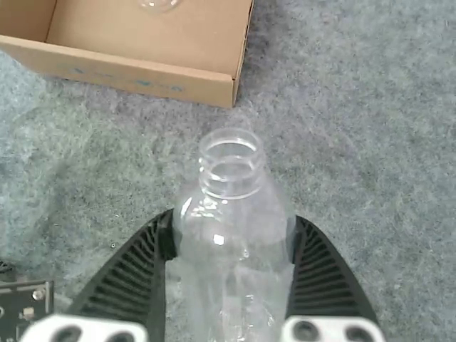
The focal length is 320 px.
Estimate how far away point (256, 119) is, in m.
0.252
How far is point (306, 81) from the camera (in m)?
0.258
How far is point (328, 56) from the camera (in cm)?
26.2
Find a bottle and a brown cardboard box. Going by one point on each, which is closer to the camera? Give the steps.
Bottle: at (235, 220), depth ~ 13.0 cm
Brown cardboard box: at (182, 53), depth ~ 26.1 cm
Compare the depths: 13.0 < 26.1
Closer: bottle
